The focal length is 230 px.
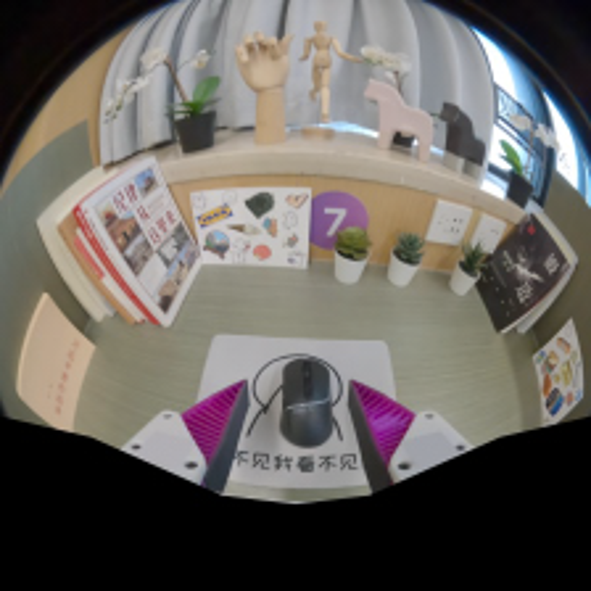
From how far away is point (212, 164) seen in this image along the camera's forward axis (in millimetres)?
304

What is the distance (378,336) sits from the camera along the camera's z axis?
32.8 centimetres

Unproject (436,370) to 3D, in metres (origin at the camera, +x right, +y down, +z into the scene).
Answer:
(0.210, 0.113, 0.284)

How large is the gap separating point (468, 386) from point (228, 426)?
0.349 meters

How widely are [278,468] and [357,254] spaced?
1.076ft

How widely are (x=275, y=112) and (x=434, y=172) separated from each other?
0.275m

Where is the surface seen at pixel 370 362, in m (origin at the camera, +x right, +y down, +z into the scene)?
(0.103, 0.094, 0.299)

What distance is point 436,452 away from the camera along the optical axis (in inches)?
2.38

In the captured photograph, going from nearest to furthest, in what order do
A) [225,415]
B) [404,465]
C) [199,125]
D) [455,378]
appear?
[404,465], [225,415], [455,378], [199,125]

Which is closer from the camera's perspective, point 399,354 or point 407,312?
point 399,354

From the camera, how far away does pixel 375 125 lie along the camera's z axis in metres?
0.550

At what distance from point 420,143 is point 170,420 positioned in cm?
48.4

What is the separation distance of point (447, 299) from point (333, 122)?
0.626m

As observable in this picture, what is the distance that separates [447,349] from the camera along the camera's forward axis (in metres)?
0.307

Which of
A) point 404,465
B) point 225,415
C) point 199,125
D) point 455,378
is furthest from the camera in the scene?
point 199,125

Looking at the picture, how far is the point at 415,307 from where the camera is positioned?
1.198ft

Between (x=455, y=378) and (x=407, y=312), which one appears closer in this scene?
(x=455, y=378)

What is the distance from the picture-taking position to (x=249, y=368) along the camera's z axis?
0.957 feet

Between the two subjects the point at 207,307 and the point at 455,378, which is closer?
the point at 455,378

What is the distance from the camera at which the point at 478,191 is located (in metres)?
0.278

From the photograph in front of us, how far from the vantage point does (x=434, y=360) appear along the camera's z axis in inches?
11.63

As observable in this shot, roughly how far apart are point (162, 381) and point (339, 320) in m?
0.279

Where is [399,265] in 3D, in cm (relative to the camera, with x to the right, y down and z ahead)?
(17.8, -5.1, 36.7)
